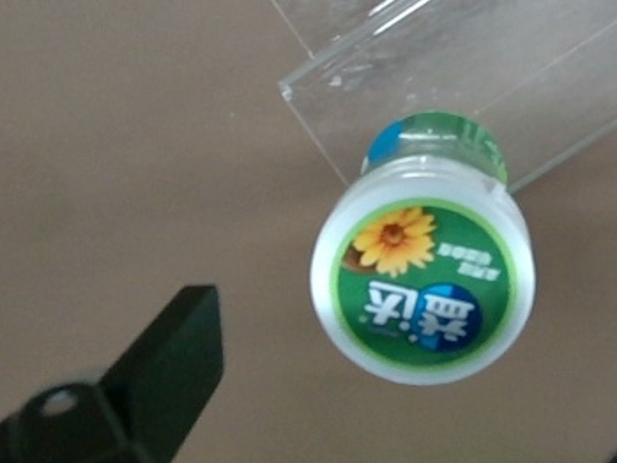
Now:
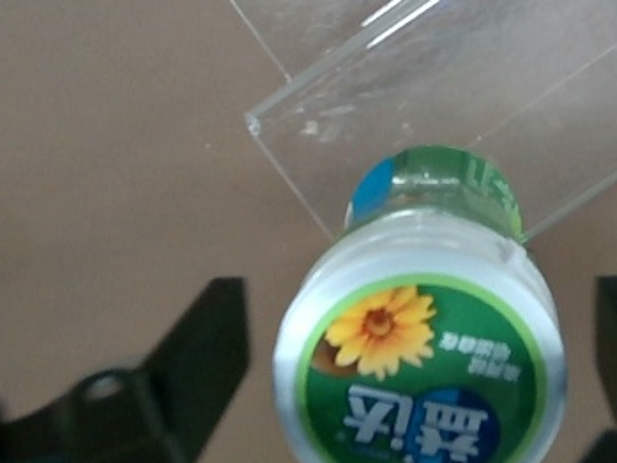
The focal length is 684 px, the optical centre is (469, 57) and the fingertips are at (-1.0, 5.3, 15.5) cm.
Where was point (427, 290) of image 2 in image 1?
[429, 210]
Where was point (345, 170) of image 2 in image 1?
[361, 131]
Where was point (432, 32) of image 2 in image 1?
[436, 17]
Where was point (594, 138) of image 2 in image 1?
[570, 109]
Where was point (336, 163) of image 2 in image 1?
[354, 125]
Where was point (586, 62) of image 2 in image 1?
[563, 46]
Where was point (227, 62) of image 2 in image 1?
[252, 40]
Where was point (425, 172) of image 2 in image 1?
[428, 129]
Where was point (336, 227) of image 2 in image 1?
[354, 176]
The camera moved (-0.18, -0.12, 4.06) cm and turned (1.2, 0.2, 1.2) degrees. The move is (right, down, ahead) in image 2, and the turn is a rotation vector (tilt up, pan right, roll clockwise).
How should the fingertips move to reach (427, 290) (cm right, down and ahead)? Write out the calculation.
Same point in image 1: (429, 210)
Lens distortion: small
With the camera's turn undone = (429, 210) rotated by (-1.2, -0.2, -1.2) degrees = (430, 226)
Parallax in y = 226 - 290 = -64 px
Pixels from centre = 226 - 57 = 169 px
Depth = (focal length × move down - pixels from centre × move ahead) / parallax = (684 × (-0.12) - 169 × 4.06) / (-64) = (-82.08 - 686.14) / (-64) = -768.22 / (-64) = 12.0 cm
Right of the camera = (x - centre x) × depth / focal length = (427 - 469) × 12.0 / 684 = -0.7 cm
Down from the camera = (y - centre y) × depth / focal length = (290 - 57) × 12.0 / 684 = 4.1 cm
From the fingertips = (right, down, depth) - fingertips = (-0.7, 4.1, 12.0) - (-1.0, 5.3, 15.5) = (0.3, -1.2, -3.5) cm
Between the fingers? maybe
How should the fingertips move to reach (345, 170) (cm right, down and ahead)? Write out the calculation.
Same point in image 1: (361, 131)
Lens distortion: small
With the camera's turn undone = (361, 131) rotated by (-1.2, -0.2, -1.2) degrees = (360, 148)
Parallax in y = 148 - 170 = -22 px
Pixels from centre = 148 - 57 = 91 px
Depth = (focal length × move down - pixels from centre × move ahead) / parallax = (684 × (-0.12) - 91 × 4.06) / (-22) = (-82.08 - 369.46) / (-22) = -451.54 / (-22) = 20.5 cm
Right of the camera = (x - centre x) × depth / focal length = (345 - 469) × 20.5 / 684 = -3.7 cm
Down from the camera = (y - centre y) × depth / focal length = (170 - 57) × 20.5 / 684 = 3.4 cm
From the fingertips = (right, down, depth) - fingertips = (-3.7, 3.4, 20.5) - (-1.0, 5.3, 15.5) = (-2.7, -1.9, 5.0) cm
Between the fingers? no
